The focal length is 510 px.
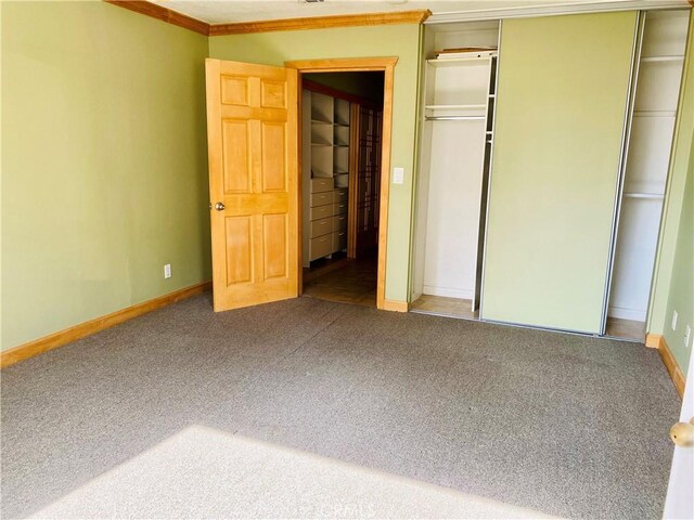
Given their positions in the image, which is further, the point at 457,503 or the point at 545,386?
the point at 545,386

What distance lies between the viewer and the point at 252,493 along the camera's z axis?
2029mm

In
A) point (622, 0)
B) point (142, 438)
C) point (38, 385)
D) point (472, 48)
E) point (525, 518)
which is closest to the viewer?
point (525, 518)

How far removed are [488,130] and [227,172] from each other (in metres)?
2.23

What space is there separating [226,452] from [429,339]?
189 centimetres

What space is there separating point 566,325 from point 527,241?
28.8 inches

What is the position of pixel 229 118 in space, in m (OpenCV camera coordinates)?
(-0.95, -1.14, 4.09)

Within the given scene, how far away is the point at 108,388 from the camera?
287cm

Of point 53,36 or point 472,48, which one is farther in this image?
point 472,48

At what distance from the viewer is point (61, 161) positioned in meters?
3.33

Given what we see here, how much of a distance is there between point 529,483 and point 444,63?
138 inches

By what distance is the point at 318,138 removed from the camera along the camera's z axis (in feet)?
20.2

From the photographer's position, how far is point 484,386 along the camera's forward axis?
9.91 ft

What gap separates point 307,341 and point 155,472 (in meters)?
1.63

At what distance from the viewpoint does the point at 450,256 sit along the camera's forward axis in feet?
15.7

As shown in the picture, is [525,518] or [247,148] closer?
[525,518]

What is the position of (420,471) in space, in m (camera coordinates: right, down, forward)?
(0.32, 0.91, 2.19)

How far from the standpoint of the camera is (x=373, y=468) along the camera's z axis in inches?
87.0

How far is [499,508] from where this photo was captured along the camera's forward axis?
1.97 meters

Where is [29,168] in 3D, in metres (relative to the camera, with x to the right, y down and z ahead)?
(-1.95, -0.56, 3.12)

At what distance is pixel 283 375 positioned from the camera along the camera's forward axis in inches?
122

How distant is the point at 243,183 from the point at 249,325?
1196mm

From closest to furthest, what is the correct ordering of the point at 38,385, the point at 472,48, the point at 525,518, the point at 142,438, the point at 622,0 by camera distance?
the point at 525,518
the point at 142,438
the point at 38,385
the point at 622,0
the point at 472,48
